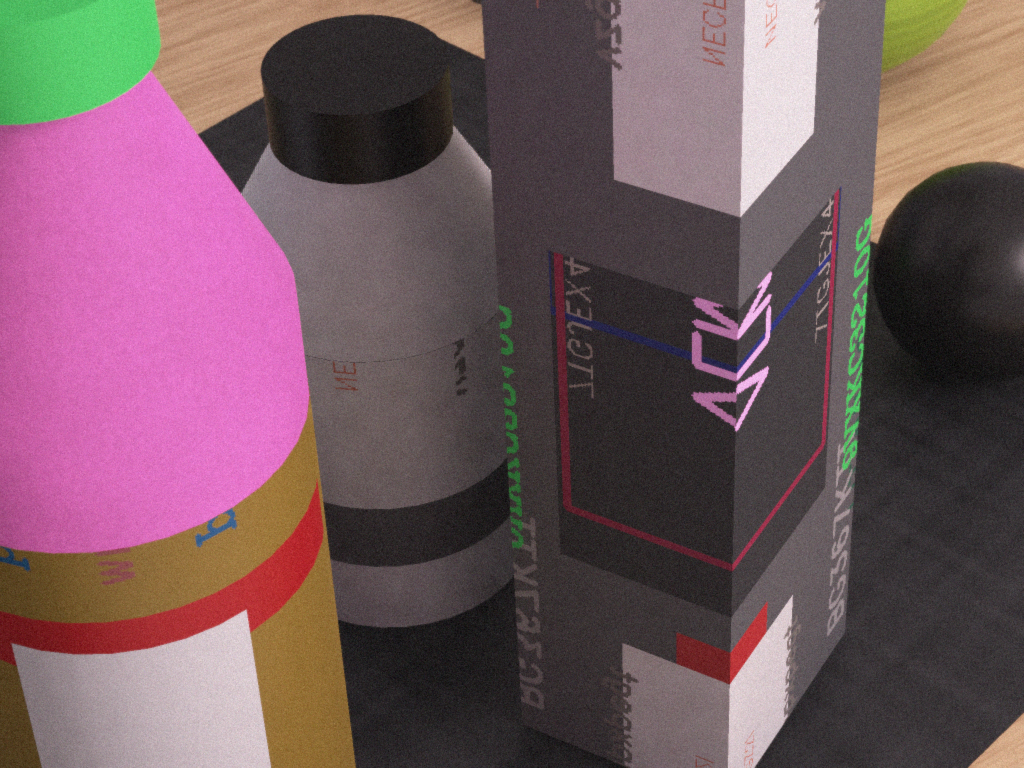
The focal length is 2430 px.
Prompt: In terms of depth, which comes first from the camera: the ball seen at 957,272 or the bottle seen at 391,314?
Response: The bottle.

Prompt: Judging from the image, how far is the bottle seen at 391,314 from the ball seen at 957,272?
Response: About 120 mm.

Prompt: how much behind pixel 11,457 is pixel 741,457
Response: About 57 mm.

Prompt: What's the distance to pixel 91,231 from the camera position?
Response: About 285 mm.

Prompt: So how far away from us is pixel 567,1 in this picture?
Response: About 315 mm.

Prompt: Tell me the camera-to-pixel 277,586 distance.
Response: About 322 mm.

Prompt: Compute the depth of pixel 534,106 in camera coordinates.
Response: About 328 mm.

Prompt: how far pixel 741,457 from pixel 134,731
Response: About 95 mm.

